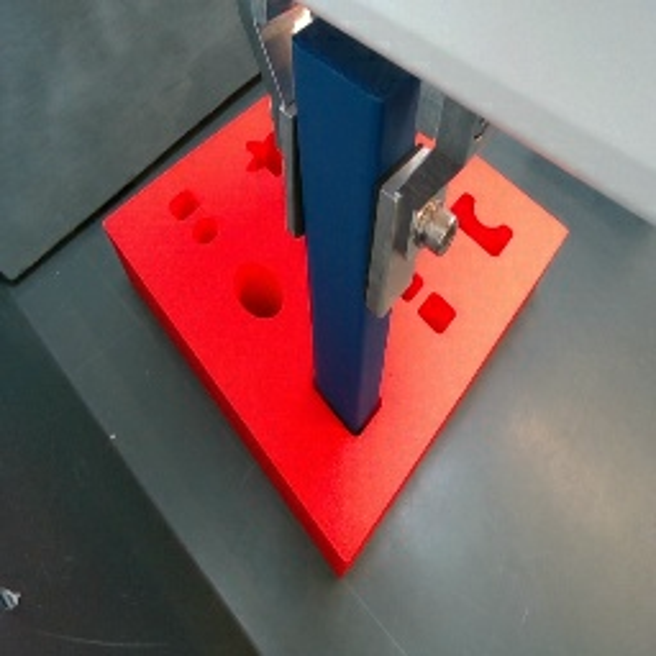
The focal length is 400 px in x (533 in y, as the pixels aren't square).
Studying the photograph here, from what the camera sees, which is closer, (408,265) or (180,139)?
(408,265)

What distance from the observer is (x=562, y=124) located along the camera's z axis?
2.48 inches

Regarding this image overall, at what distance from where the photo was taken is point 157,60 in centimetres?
35.1

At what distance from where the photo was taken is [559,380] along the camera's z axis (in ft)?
0.944

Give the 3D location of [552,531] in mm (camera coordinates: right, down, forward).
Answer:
(144, 94, 247)

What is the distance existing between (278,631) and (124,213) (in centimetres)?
22.5

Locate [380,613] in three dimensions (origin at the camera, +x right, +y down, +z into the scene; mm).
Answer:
(34, 121, 228)

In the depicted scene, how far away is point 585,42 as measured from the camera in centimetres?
5.8

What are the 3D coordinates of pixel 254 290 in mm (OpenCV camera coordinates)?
(-44, -20, 273)

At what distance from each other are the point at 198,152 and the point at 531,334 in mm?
272

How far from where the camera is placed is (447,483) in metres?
0.258

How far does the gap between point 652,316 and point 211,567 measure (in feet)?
1.154

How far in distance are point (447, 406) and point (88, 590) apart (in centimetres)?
18.3

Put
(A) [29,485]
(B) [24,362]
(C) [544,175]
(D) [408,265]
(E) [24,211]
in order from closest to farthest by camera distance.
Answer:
(D) [408,265] < (A) [29,485] < (B) [24,362] < (E) [24,211] < (C) [544,175]

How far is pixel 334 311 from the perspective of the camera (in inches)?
6.43

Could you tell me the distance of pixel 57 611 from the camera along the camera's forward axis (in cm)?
14.0

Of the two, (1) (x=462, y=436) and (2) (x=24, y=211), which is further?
(2) (x=24, y=211)

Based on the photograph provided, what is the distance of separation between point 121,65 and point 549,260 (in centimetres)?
35.5

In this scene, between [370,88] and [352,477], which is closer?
[370,88]

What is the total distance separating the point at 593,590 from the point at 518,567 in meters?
0.043

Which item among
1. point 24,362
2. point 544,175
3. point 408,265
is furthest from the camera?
point 544,175

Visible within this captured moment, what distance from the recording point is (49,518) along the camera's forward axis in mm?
170

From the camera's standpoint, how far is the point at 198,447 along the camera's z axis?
264mm
